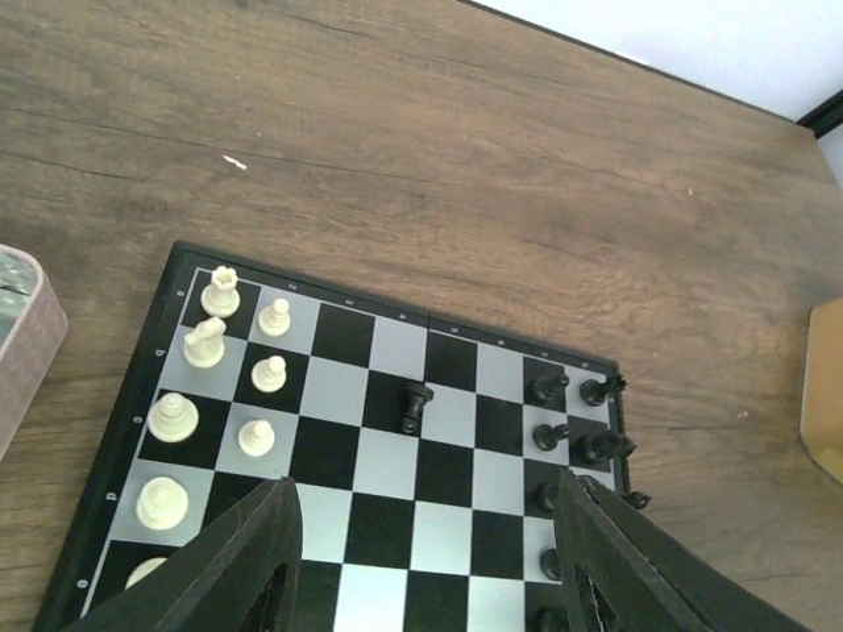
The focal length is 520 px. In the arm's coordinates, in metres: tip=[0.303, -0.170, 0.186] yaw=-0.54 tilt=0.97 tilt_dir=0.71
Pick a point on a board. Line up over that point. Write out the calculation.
Board: at (428, 532)
Spot straight below the gripper: (277, 552)
Offset right in the picture ≈ 0.069 m
Offset up in the picture ≈ 0.009 m
Picture right, in the arm's axes = (cos(yaw), sin(yaw)) = (cos(-0.54), sin(-0.54)) = (0.858, -0.514)
Picture up, in the arm's axes = (-sin(yaw), cos(yaw)) = (0.514, 0.858)
Move = offset right · picture right + offset up · picture up = 0.069 · (0.858, -0.514) + 0.009 · (0.514, 0.858) = (0.064, -0.028) m
New position = tip + move = (0.303, -0.170) + (0.064, -0.028) = (0.367, -0.198) m
Distance to move = √(0.064² + (-0.028)²) = 0.070 m
Already lined up (within 0.02 m)? 0.070 ≥ 0.02, so no
